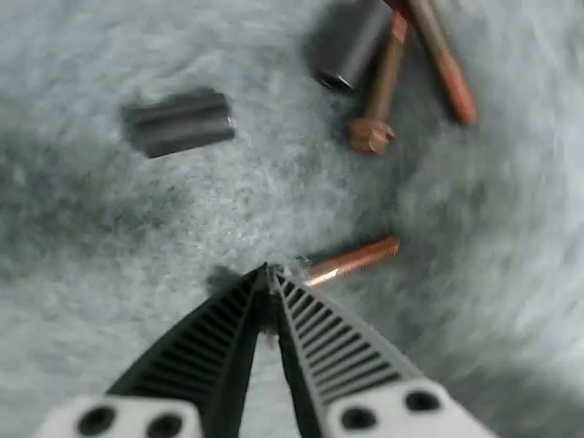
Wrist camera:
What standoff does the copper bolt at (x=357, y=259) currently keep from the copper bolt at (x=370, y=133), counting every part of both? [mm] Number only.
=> 36
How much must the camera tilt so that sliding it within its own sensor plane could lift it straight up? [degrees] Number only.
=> 82
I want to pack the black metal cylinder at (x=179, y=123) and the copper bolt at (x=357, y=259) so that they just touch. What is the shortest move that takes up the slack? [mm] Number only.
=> 60
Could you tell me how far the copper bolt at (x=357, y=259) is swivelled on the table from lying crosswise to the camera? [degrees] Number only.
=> 18
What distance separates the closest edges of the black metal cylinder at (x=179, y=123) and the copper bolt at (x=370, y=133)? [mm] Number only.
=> 45
